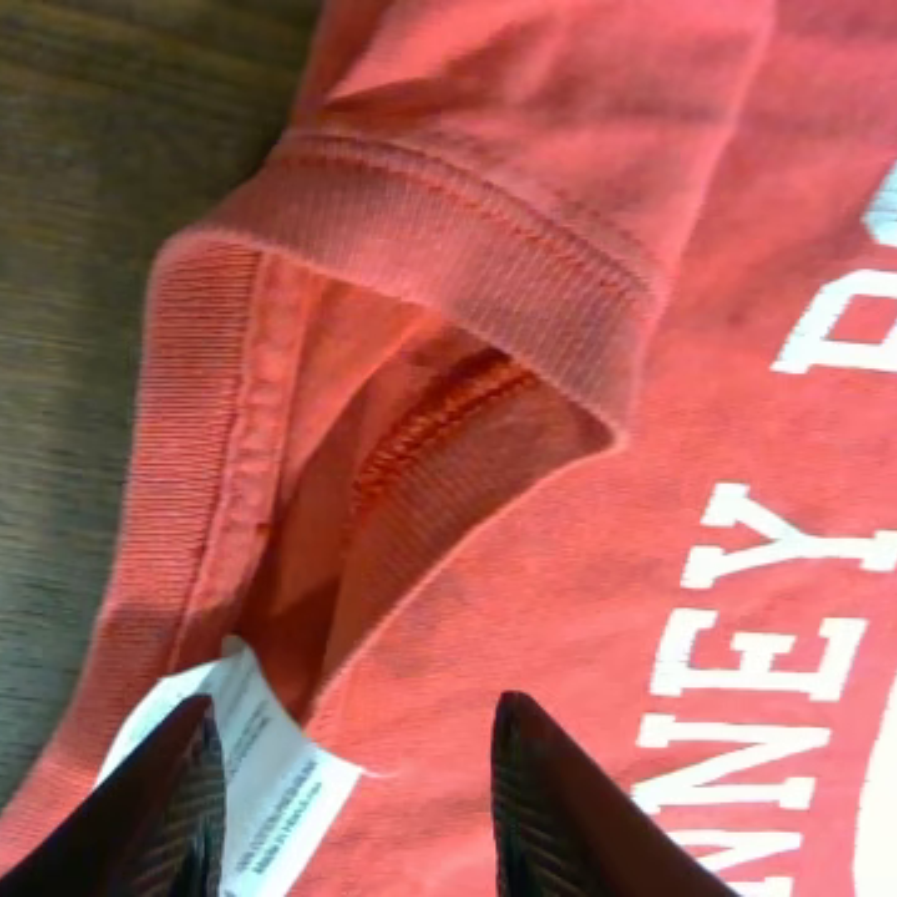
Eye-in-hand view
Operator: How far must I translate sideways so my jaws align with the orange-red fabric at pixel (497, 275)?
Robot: right by 0.7 inches
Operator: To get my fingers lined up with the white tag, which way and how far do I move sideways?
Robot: left by 0.4 inches
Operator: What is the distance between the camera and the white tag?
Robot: 5.3 inches
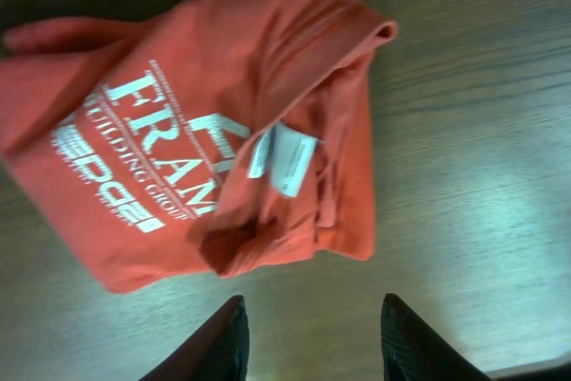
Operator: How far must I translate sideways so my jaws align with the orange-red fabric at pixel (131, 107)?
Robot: left by 3.6 inches
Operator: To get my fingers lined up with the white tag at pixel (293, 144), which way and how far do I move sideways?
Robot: left by 0.5 inches
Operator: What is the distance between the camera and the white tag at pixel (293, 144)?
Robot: 6.9 inches
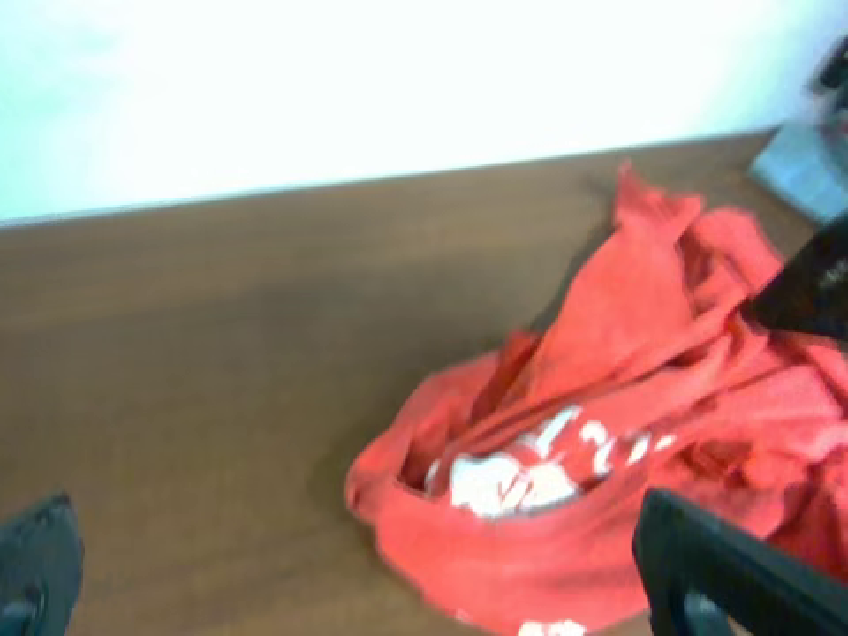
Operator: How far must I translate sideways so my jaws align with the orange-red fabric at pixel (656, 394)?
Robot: right by 8.5 inches
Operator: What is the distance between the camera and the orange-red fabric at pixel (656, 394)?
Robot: 16.5 inches
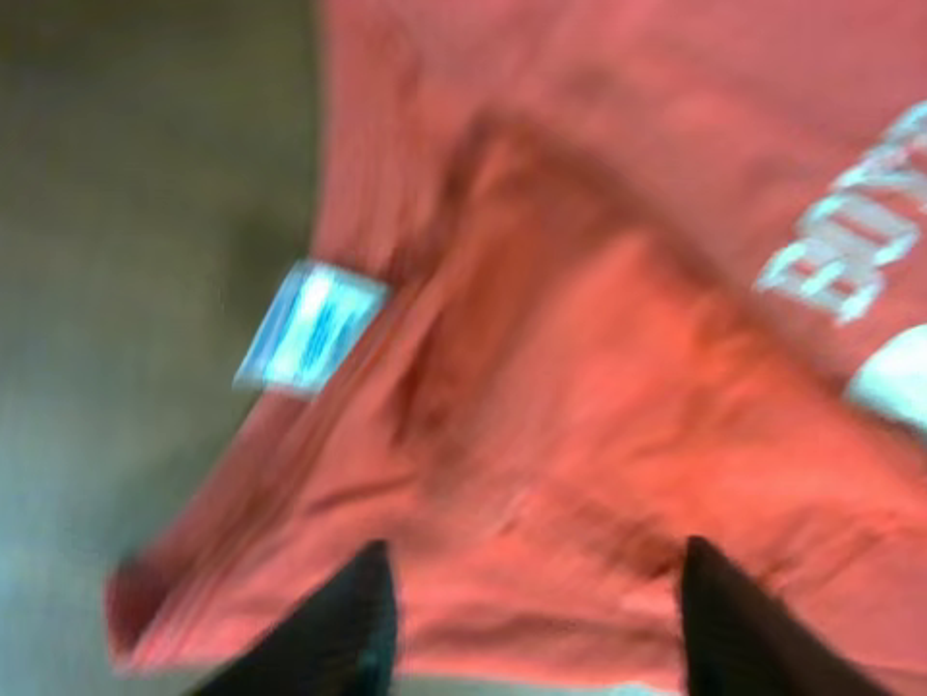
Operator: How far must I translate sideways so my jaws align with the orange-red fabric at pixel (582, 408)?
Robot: right by 0.5 inches
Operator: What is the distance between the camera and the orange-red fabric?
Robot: 8.3 inches
